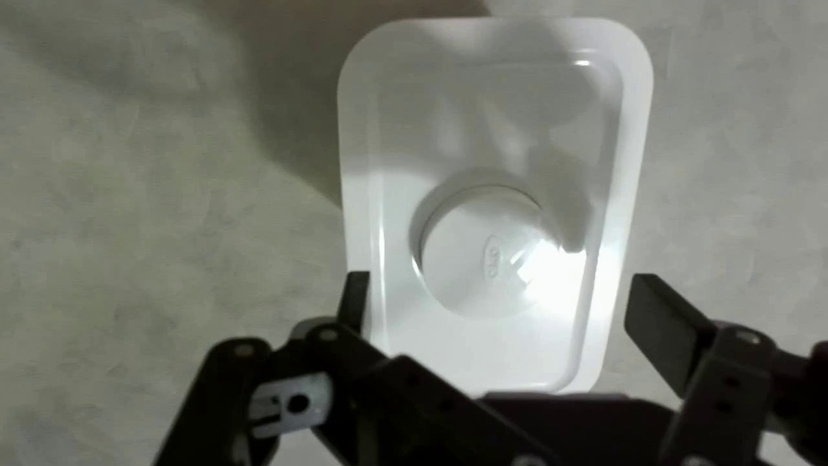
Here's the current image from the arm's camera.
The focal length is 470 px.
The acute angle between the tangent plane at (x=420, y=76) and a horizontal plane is 2 degrees.
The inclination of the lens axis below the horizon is 66 degrees.
